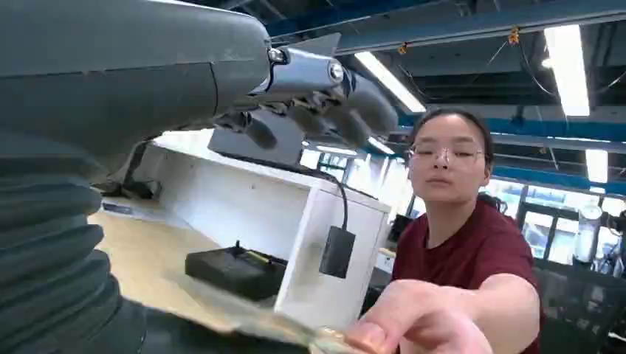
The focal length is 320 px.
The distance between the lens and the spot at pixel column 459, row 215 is 0.726 m.
